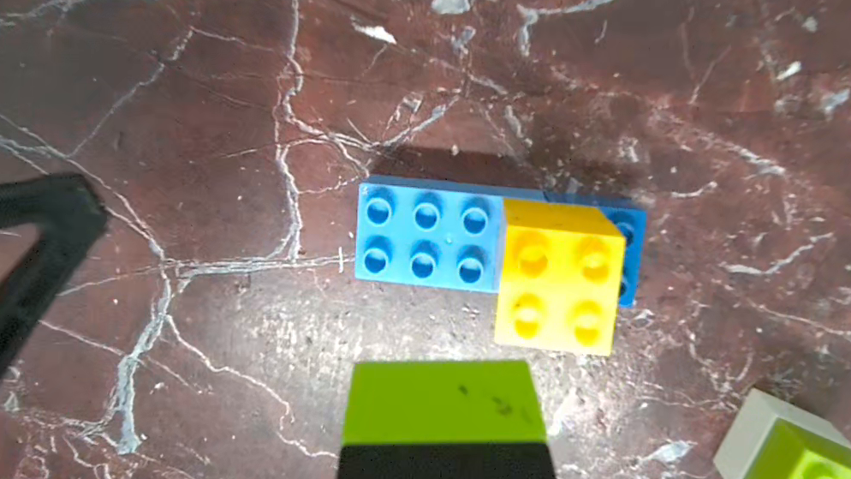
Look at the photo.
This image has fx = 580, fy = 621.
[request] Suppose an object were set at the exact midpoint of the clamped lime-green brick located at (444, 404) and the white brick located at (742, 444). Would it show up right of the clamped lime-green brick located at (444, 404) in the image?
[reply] yes
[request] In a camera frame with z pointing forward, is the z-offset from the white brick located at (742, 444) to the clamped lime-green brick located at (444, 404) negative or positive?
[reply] negative
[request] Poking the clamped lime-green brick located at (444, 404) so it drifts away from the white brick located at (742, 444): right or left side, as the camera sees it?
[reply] right
